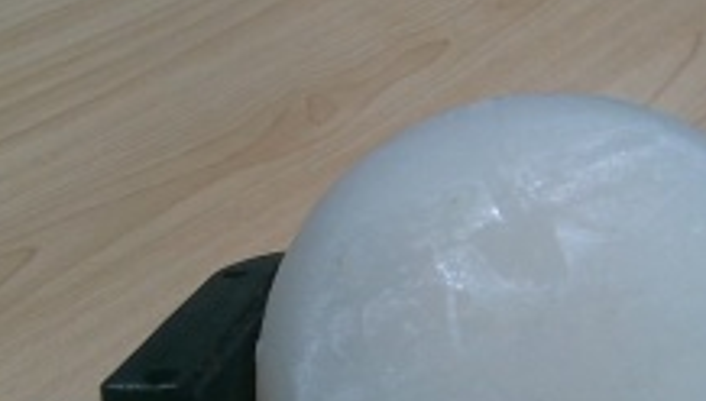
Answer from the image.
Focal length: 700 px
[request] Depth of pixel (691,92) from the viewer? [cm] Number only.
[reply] 25.5
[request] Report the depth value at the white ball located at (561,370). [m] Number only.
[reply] 0.063
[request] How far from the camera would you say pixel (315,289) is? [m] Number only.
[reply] 0.073
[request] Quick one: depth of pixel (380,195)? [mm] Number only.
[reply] 75
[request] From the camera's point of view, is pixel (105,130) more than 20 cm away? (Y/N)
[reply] Y.
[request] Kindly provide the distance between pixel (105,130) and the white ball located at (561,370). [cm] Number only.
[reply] 23.4
